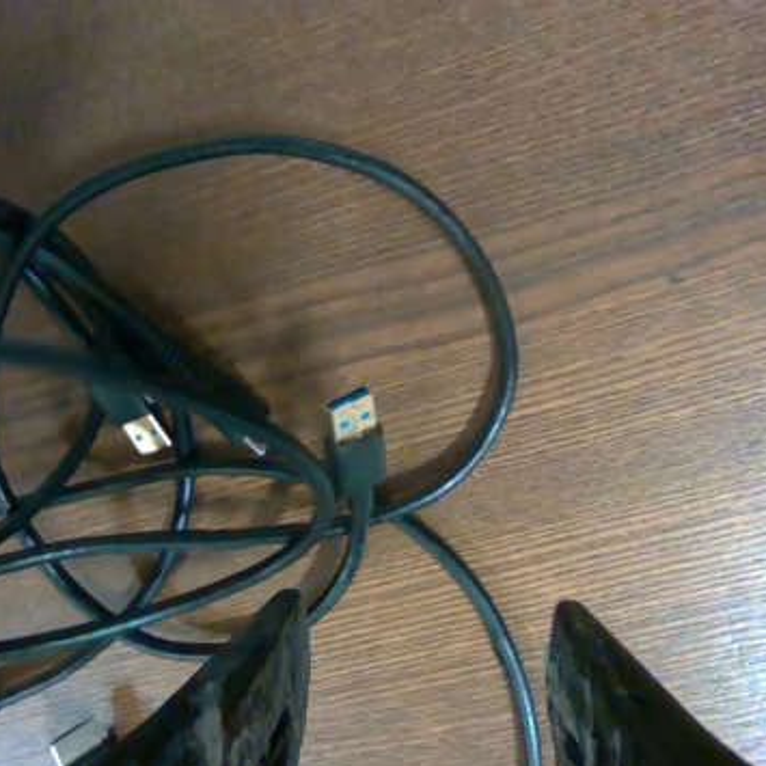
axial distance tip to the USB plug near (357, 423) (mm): 125
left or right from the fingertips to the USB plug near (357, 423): left
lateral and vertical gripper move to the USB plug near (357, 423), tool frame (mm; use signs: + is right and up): [-24, -32]
